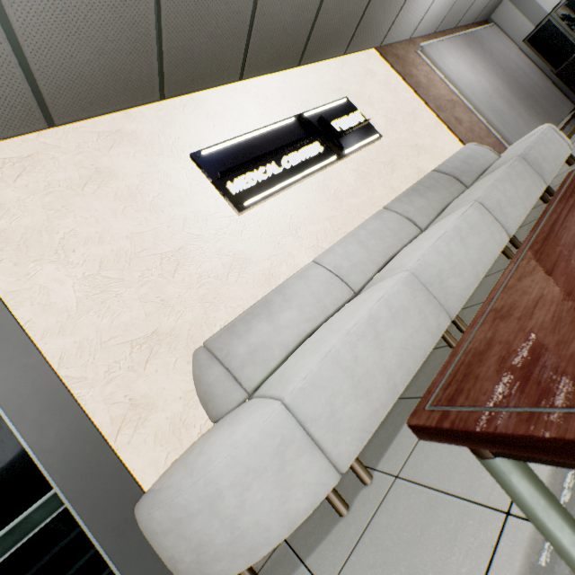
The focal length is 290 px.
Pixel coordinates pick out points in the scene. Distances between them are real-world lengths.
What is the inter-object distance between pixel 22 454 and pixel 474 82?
776cm

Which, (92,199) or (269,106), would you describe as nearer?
(92,199)

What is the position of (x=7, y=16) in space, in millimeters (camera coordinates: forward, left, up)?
(1716, 1670, 1617)

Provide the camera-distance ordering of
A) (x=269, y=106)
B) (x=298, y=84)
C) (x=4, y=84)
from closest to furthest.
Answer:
(x=4, y=84), (x=269, y=106), (x=298, y=84)

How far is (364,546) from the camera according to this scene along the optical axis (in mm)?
1112

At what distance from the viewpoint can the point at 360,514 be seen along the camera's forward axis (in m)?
1.26

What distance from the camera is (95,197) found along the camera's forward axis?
231 centimetres

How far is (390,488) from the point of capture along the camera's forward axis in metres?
1.27

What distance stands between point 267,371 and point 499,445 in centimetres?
161

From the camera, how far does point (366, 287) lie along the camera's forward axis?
246 cm

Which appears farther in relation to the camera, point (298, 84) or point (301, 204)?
point (298, 84)

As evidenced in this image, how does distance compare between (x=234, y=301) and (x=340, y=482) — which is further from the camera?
(x=234, y=301)

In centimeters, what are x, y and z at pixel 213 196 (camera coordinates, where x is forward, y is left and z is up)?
(268, 69, 85)

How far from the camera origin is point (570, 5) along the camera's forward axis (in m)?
5.89

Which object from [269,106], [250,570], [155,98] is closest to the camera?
[250,570]

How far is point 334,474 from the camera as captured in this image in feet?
4.30

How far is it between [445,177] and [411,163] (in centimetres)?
52

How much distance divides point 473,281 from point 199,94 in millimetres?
3208

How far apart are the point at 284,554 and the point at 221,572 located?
0.31 metres

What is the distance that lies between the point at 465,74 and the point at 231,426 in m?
6.99

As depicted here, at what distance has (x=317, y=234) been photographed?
2.94 m

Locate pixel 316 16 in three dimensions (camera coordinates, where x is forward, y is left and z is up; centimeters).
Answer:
(334, -34, 315)

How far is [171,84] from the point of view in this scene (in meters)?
2.77
